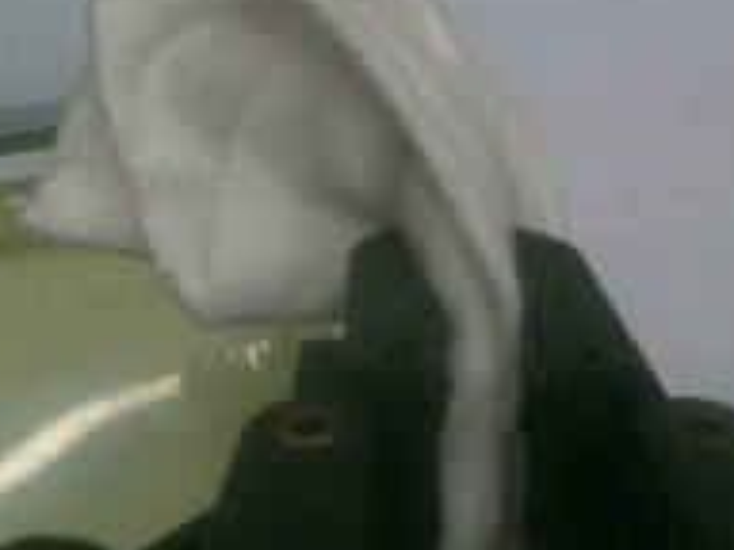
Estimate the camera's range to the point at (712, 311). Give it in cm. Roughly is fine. Seen from the camera, the point at (712, 311) lies at a depth of 40 cm.
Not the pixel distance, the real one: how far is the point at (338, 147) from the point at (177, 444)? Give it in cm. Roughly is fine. The straight-line distance between the point at (338, 147) and the point at (177, 444) is 25 cm.
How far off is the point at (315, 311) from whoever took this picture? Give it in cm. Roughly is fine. The z-distance from the camera to the point at (315, 311) is 12 cm.
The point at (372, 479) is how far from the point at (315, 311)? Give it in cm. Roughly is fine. Measured in 3D, the distance from the point at (315, 311) to the point at (372, 479) is 5 cm.
